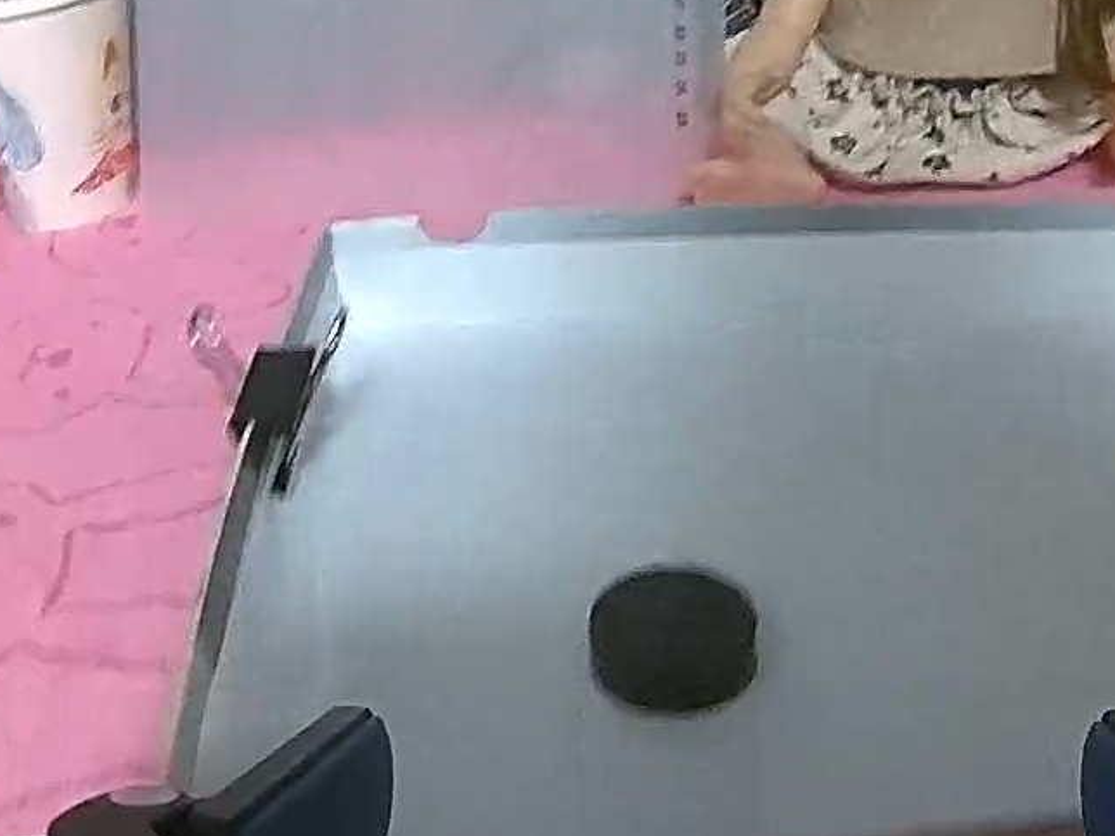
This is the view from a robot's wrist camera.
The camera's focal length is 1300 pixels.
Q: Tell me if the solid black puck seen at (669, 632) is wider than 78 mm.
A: No
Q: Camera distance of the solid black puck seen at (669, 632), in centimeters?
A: 25.2 cm
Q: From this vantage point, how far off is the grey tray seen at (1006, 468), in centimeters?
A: 32.1 cm
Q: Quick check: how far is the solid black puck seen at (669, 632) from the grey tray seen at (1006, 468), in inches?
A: 4.3 in
